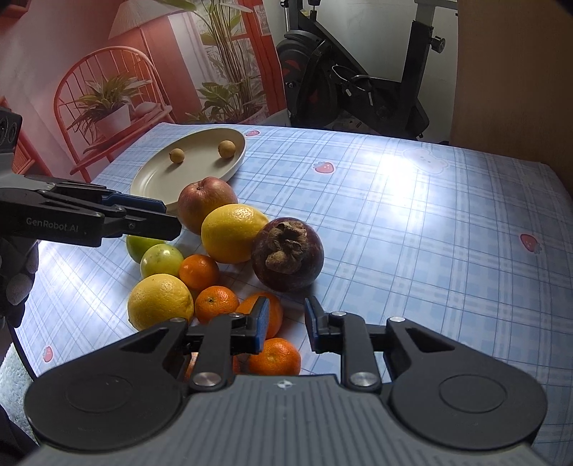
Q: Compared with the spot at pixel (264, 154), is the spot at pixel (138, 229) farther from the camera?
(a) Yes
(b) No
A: (b)
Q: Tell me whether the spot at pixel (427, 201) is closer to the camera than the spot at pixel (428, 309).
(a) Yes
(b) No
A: (b)
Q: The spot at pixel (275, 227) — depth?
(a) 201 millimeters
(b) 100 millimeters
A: (a)
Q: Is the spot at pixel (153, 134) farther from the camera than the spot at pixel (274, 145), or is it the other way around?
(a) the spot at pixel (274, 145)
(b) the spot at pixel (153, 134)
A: (b)
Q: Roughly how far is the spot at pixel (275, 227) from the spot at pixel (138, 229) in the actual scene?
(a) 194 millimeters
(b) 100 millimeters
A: (b)
